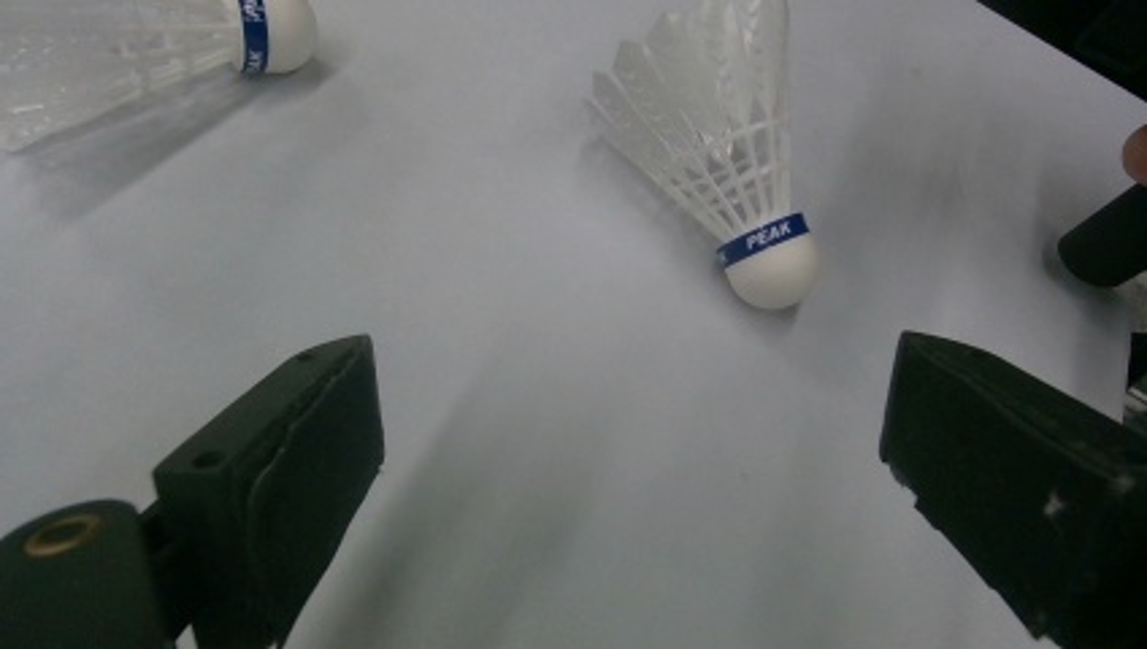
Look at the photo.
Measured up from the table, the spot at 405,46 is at 0.0 centimetres.
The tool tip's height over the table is 4.1 centimetres.
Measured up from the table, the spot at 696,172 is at 2.5 centimetres.
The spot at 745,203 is 2.5 centimetres above the table.
